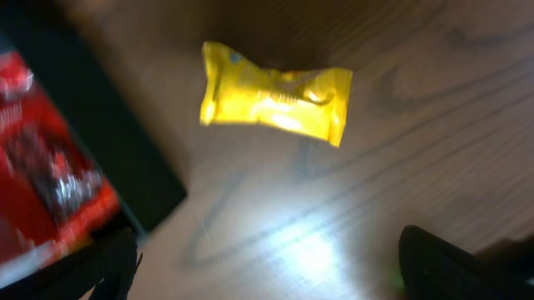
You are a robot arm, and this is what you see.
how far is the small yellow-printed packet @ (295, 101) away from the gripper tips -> 12.9cm
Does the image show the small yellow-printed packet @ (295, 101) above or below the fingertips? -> above
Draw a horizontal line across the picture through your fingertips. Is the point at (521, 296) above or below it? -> below
